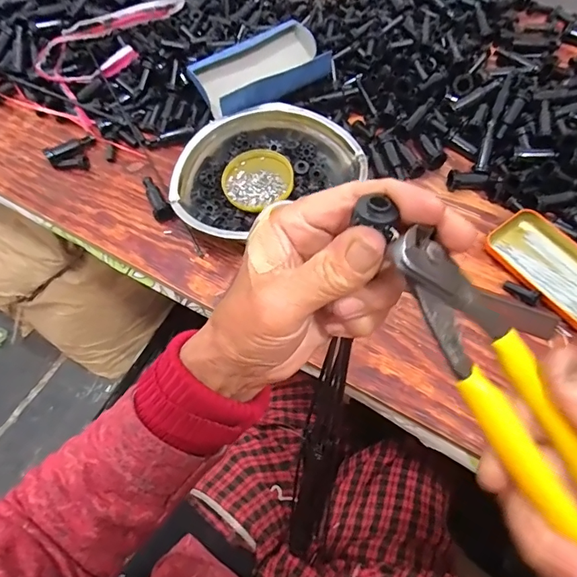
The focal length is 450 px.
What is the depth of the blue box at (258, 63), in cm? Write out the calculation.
Endpoints: (208, 107), (331, 53)
True span ≈ 17.1 cm
Apparent span = √((331 - 208)² + (107 - 53)²) = 134 px
Depth = focal length × true span / apparent span = 450 × 17.1 / 134 = 57.4 cm
